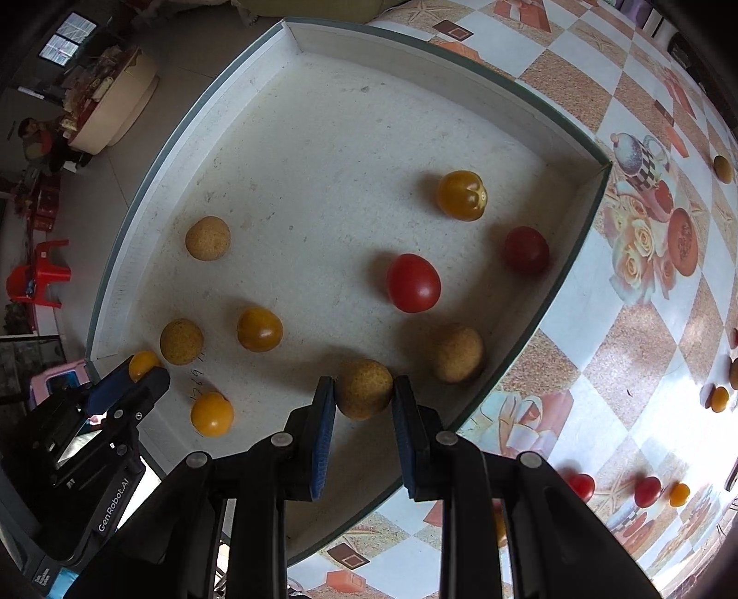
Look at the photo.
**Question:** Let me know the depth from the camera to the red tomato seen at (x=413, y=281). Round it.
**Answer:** The depth is 4 in.

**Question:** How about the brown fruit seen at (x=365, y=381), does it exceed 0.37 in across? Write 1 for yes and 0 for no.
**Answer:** 1

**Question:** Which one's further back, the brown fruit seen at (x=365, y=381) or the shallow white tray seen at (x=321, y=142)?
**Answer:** Looks like the shallow white tray.

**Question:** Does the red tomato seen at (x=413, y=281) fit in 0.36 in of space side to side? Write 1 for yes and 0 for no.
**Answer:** 0

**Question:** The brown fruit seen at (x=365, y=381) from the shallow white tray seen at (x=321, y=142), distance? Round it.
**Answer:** Roughly 5 in.

